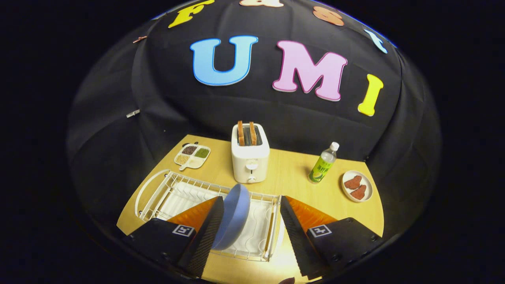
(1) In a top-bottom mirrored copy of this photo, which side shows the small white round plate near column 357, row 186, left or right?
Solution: right
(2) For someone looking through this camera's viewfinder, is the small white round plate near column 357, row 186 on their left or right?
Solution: right
